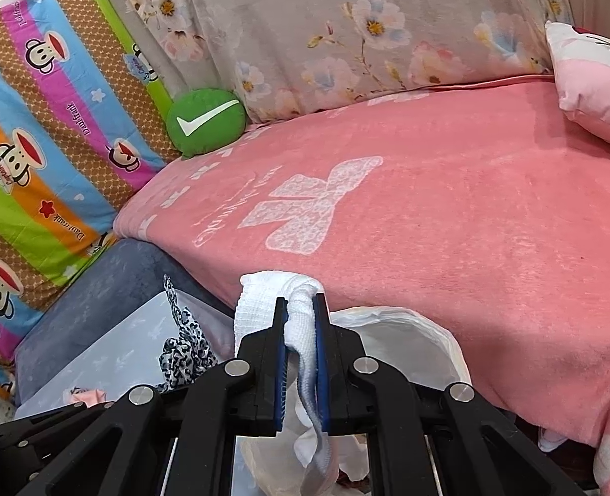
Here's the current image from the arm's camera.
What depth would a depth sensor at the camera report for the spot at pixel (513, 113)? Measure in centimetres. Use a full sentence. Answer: The range from the camera to the spot at pixel (513, 113) is 48.7 cm.
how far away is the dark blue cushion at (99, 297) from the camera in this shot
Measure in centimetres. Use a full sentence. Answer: Relative to the camera, the dark blue cushion at (99, 297) sits at a depth of 78.1 cm.
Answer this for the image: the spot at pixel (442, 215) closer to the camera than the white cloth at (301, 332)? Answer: no
